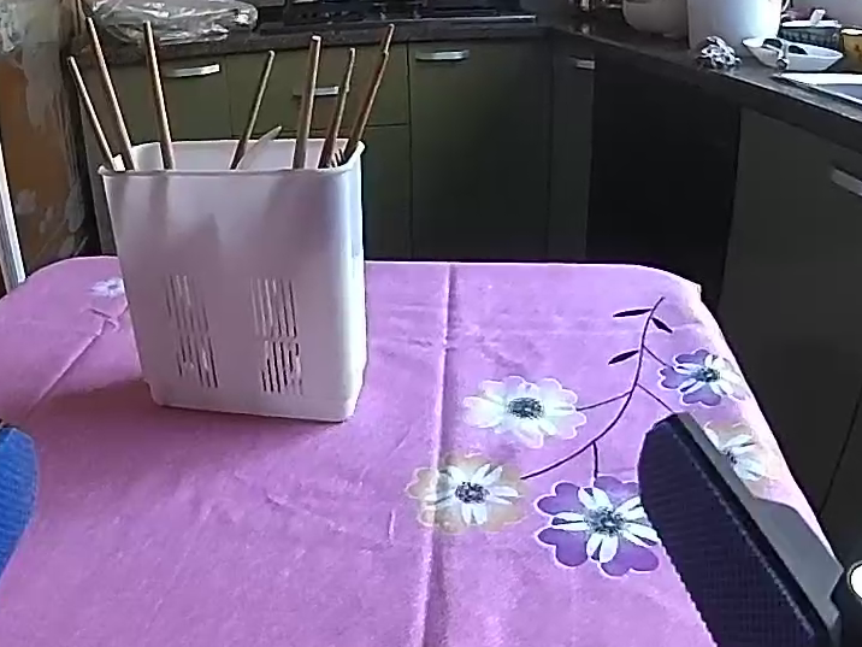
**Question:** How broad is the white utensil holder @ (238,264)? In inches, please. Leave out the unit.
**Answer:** 5.5

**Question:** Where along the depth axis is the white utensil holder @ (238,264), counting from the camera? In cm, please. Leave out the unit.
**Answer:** 40.1

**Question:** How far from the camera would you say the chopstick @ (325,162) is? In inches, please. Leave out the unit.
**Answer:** 16.0

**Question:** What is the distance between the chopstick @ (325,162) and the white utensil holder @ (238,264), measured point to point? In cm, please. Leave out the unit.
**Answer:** 7.3

